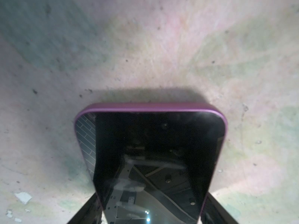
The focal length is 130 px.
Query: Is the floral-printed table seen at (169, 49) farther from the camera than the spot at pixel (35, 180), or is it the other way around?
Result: the spot at pixel (35, 180)
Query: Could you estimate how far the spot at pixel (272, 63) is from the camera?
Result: 2.1 inches
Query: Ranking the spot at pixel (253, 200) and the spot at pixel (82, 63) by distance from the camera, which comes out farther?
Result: the spot at pixel (253, 200)
